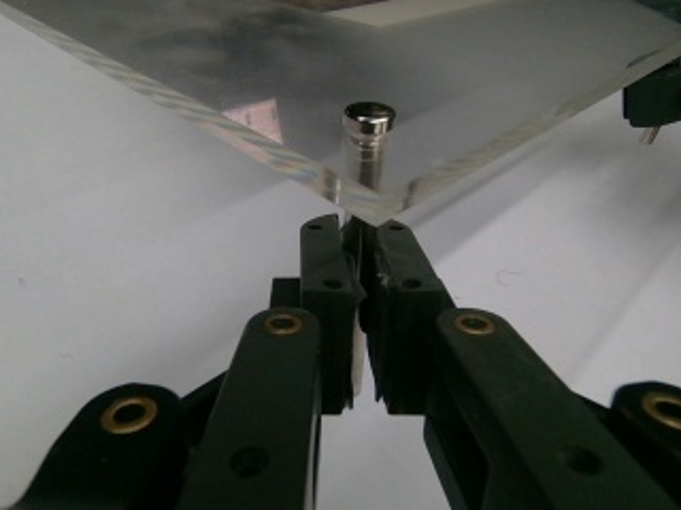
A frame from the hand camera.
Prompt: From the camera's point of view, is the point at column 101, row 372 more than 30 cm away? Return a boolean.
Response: False

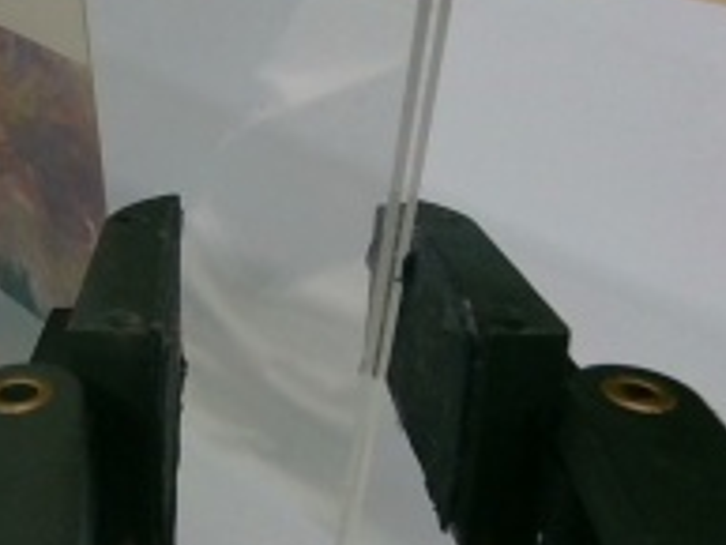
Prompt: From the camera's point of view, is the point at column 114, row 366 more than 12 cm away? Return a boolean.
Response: False

